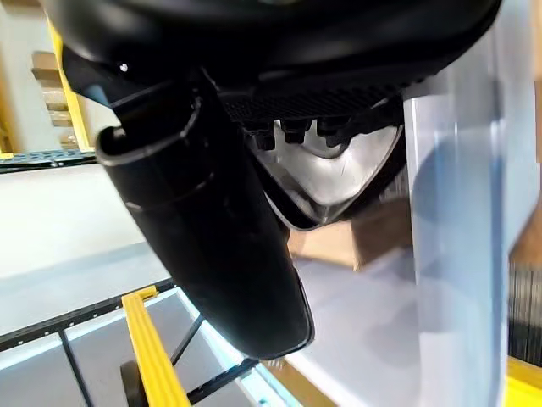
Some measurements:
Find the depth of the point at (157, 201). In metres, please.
0.052
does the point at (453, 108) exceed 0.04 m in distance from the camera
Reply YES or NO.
YES
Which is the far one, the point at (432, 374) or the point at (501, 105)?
point at (432, 374)
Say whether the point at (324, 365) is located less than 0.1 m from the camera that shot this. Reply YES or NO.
NO
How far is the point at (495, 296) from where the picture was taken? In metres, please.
0.108
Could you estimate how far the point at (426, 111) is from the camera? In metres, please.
0.093
